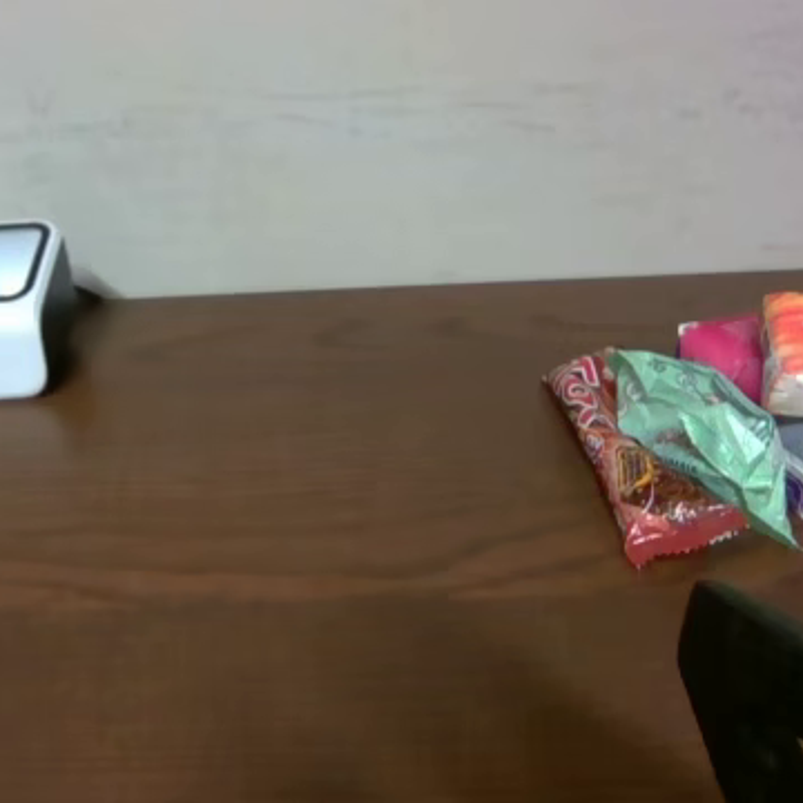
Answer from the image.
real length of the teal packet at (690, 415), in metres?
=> My estimate is 0.107 metres.
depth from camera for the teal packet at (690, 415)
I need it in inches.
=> Depth: 13.7 inches.
